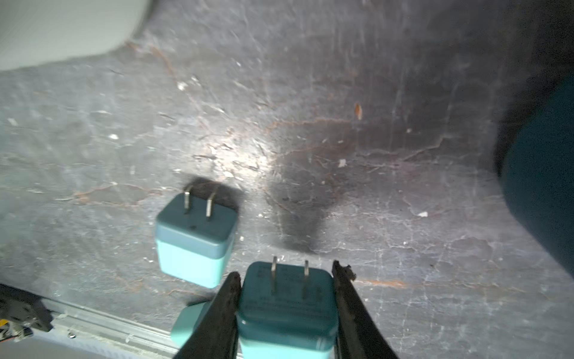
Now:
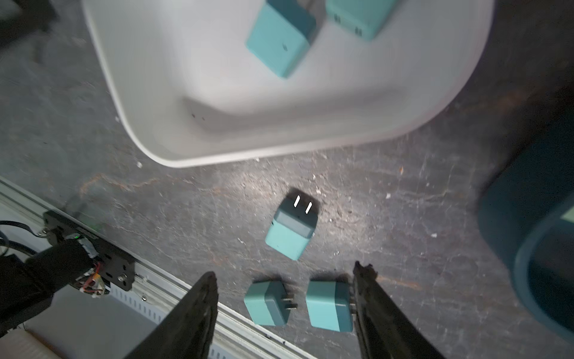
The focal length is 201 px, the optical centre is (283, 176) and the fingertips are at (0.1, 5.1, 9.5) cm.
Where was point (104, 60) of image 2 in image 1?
out of view
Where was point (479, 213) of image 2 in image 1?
[504, 166]
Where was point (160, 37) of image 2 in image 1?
out of view
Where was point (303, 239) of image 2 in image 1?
[211, 260]
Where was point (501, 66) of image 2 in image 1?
out of view
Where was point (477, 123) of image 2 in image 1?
out of view
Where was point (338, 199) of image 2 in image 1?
[262, 181]
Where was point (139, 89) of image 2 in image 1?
out of view
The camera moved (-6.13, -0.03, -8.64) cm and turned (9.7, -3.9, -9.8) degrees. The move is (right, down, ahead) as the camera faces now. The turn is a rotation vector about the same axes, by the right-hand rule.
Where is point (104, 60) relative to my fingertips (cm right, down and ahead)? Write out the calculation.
In image 1: out of view, so can't triangulate
Estimated depth ≈ 16.8 cm
Right of the camera ≈ -15.0 cm
Down from the camera ≈ -9.1 cm
From the fingertips = (right, down, depth) - fingertips = (-15.0, -9.1, 16.8) - (0.1, 5.1, 9.5) = (-15.1, -14.2, 7.3) cm
Between the fingers? no
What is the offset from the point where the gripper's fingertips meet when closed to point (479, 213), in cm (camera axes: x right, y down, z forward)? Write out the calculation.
In image 1: (504, 166)
Lens distortion: small
Corrected for the turn = (504, 166) rotated by (-9.7, 3.9, 9.8) degrees = (538, 244)
Parallax in x = 538 - 479 = 59 px
Pixels from centre = 538 - 283 = 255 px
Depth = (focal length * move right - pixels from centre * move ahead) / parallax = (201 * (-6.13) - 255 * (-8.64)) / 59 = (-1232.13 - (-2203.2)) / 59 = 971.07 / 59 = 16.5 cm
Right of the camera ≈ 16.2 cm
Down from the camera ≈ 2.8 cm
From the fingertips = (right, down, depth) - fingertips = (16.2, 2.8, 16.5) - (0.1, 5.1, 9.5) = (16.1, -2.3, 7.0) cm
Between the fingers? no
